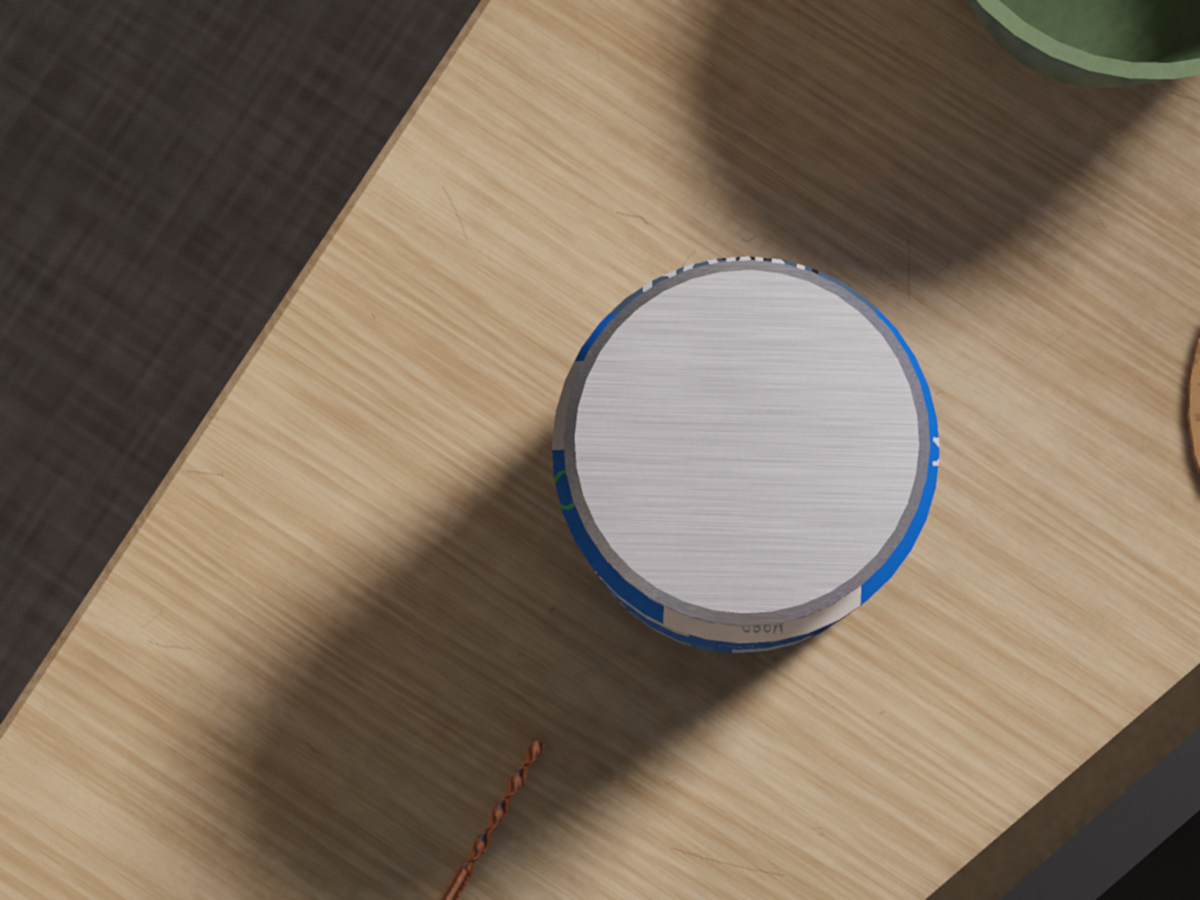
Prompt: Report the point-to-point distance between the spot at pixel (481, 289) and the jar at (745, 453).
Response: Straight line: 15.2 cm.

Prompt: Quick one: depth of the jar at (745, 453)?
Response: The depth is 67.4 cm.

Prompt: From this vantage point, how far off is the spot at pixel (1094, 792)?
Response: Roughly 72.7 cm from the viewpoint.

